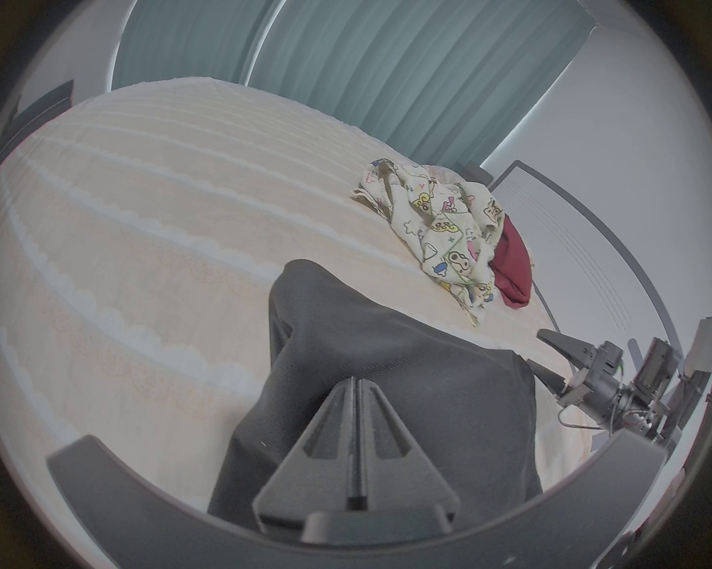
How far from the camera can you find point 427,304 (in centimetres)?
20.9

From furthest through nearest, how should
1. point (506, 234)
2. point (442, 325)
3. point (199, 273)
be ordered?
point (506, 234), point (442, 325), point (199, 273)

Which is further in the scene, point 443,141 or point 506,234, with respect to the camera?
point 443,141

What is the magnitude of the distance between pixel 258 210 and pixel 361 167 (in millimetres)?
318

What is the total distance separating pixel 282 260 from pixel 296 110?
2.644 ft

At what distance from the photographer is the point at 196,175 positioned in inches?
6.13

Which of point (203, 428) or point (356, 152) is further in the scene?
point (356, 152)

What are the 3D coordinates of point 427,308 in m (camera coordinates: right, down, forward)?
(0.080, 0.027, 0.204)

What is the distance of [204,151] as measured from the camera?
0.184 m

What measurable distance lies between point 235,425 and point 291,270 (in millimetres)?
103

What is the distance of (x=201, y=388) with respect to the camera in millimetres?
77

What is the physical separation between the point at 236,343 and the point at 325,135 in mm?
588

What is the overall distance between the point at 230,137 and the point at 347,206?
0.236m

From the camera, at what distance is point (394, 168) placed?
0.908 feet

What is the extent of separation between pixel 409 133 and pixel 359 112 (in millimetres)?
384

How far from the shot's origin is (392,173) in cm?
28.0

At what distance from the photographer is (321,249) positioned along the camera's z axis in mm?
179

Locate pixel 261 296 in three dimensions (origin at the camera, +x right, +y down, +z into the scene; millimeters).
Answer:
(-64, 8, 125)

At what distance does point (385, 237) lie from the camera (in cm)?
24.9

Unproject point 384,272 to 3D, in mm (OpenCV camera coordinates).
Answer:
(32, -13, 204)

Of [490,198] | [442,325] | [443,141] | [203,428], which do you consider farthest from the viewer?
[443,141]

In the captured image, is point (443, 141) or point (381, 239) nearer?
point (381, 239)

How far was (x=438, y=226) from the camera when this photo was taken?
0.261 meters
